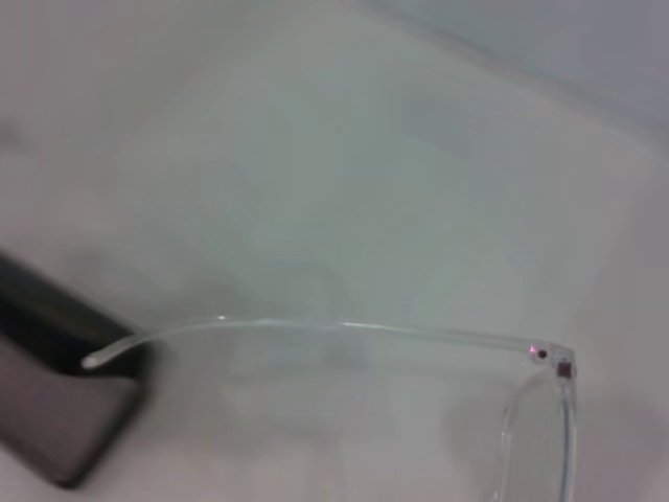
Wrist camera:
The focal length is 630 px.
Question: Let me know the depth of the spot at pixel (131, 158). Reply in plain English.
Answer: From the lens, the spot at pixel (131, 158) is about 45.4 cm away.

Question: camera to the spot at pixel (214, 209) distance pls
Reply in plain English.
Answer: The camera depth at the spot at pixel (214, 209) is 42.8 cm.

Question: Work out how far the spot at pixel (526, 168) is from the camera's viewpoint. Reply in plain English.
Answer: The camera sees the spot at pixel (526, 168) at a depth of 44.7 cm.

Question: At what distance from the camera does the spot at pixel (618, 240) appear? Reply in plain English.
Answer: The distance between the lens and the spot at pixel (618, 240) is 41.0 cm.

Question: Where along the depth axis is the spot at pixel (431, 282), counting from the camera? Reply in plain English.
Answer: Seen from the camera, the spot at pixel (431, 282) lies at a depth of 39.1 cm.

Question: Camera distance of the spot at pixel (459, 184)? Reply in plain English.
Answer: The camera is separated from the spot at pixel (459, 184) by 43.8 cm.

